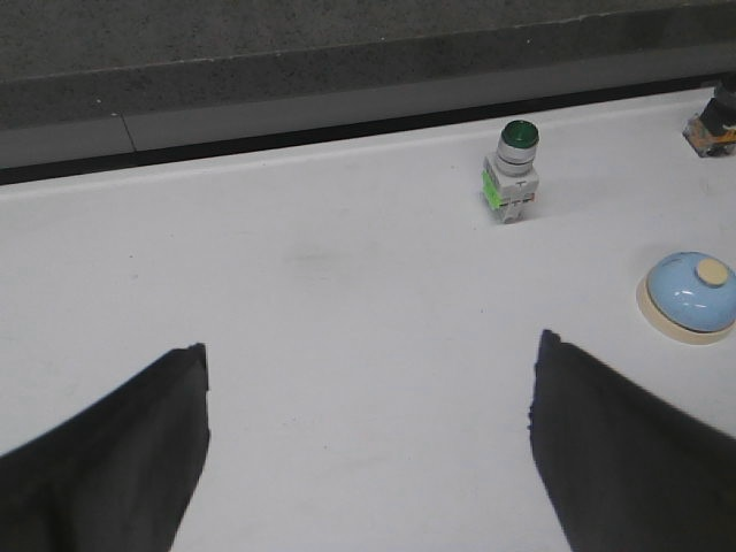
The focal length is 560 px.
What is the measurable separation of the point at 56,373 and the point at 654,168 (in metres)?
0.478

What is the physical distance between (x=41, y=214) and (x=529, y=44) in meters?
0.411

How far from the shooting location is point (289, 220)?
1.477 ft

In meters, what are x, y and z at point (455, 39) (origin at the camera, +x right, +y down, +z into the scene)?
(0.067, -0.163, 0.439)

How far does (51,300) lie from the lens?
0.401m

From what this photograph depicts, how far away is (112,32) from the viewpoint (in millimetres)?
435

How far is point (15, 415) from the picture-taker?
351mm

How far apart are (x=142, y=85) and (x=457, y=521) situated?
1.194 feet

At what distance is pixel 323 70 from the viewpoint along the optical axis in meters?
0.441

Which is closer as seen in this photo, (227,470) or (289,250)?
(227,470)

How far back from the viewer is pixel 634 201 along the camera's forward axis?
0.454 m

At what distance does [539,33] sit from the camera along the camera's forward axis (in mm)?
450

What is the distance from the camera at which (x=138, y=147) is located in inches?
18.93

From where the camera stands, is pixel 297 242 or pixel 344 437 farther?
pixel 297 242

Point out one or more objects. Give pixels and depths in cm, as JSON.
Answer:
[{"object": "counter", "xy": [345, 299], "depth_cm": 40.5}]

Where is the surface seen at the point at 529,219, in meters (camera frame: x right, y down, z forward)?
(0.127, -0.025, 0.447)

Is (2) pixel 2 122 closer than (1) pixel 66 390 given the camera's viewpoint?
No

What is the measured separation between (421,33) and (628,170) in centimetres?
20.7
